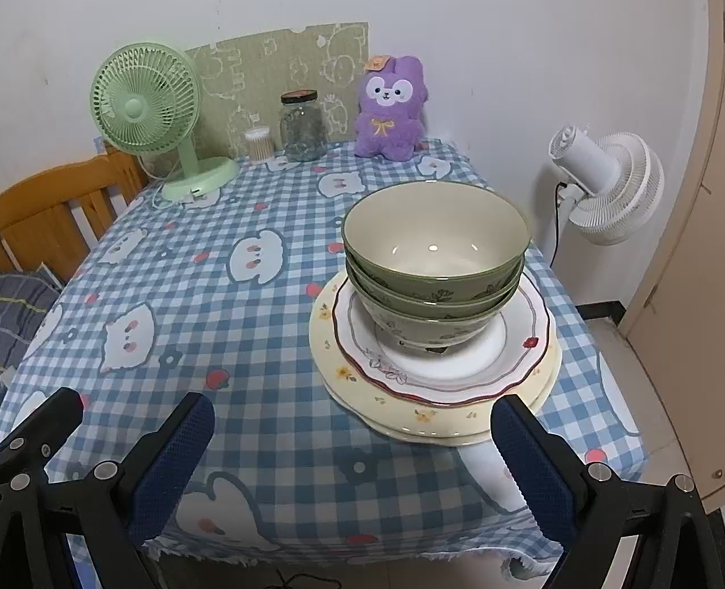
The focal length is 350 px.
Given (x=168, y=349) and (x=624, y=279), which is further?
(x=624, y=279)

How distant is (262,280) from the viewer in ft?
1.289

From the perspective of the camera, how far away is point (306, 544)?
0.645 ft

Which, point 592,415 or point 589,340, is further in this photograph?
point 589,340

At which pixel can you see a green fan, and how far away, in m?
(151, 109), 0.424 m

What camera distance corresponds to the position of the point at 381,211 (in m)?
0.260

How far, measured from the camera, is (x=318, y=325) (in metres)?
0.281

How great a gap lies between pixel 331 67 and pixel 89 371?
0.683 metres

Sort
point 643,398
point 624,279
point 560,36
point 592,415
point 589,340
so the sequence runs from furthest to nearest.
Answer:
point 624,279
point 643,398
point 560,36
point 589,340
point 592,415

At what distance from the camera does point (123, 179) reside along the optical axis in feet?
2.178

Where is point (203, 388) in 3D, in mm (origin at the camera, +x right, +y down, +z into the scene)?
(-144, 85, 285)

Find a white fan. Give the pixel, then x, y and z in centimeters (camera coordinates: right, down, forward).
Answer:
(609, 183), at (53.6, -24.1, 58.8)

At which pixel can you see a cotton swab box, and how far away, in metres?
(260,143), 0.638 metres

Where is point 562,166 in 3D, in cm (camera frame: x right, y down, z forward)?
(42.9, -27.4, 62.1)

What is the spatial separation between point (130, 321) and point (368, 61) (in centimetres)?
62.6

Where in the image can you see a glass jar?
(304, 126)

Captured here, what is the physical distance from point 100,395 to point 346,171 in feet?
1.725

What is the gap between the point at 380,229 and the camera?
0.257 metres

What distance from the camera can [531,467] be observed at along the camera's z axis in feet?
0.259

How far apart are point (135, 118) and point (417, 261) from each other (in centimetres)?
51.2

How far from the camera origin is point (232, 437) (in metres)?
0.250

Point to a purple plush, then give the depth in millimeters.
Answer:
(391, 107), 580 millimeters
